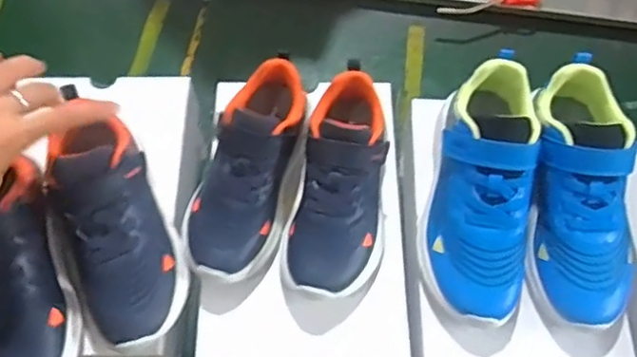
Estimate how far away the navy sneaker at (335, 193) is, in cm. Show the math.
Edge pixels: (356, 60), (311, 293)
Real size across the line of sight ≈ 20.7 cm
Apparent size = √((356 − 311)² + (293 − 60)²) = 237 px
Focal length ≈ 620 px
Depth = focal length × real size / apparent size = 620 × 20.7 / 237 = 54.2 cm
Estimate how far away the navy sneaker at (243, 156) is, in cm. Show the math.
Edge pixels: (288, 59), (215, 275)
Real size across the line of sight ≈ 20.2 cm
Apparent size = √((288 − 215)² + (275 − 59)²) = 228 px
Depth = focal length × real size / apparent size = 620 × 20.2 / 228 = 54.9 cm
